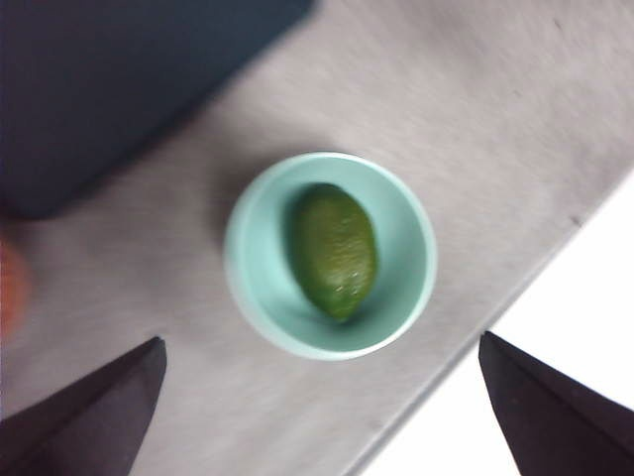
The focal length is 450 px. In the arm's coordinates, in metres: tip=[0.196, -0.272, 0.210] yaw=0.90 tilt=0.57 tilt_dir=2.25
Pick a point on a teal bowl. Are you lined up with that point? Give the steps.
Teal bowl: pixel (278, 299)
Where the gripper would land: (289, 336)
Offset right in the picture ≈ -0.009 m
Offset up in the picture ≈ 0.024 m
Picture right, in the arm's axes = (cos(yaw), sin(yaw)) = (cos(0.90), sin(0.90)) = (0.622, 0.783)
Picture up, in the arm's axes = (-sin(yaw), cos(yaw)) = (-0.783, 0.622)
Move = offset right · picture right + offset up · picture up = -0.009 · (0.622, 0.783) + 0.024 · (-0.783, 0.622) = (-0.024, 0.008) m
Target = tip + move = (0.196, -0.272) + (-0.024, 0.008) = (0.172, -0.264) m
Length of the move = √((-0.024)² + 0.008²) = 0.025 m
Lined up (within 0.02 m)? 0.025 ≥ 0.02, so no
